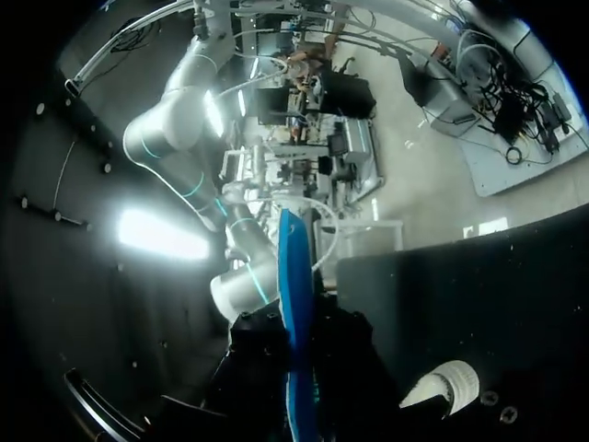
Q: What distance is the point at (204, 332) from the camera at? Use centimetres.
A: 442.7
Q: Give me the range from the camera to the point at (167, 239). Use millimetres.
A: 2279
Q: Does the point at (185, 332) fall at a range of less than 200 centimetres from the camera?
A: No.
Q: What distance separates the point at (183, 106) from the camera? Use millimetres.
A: 279
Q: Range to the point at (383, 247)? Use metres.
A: 1.655
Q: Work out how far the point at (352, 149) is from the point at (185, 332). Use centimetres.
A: 489.0
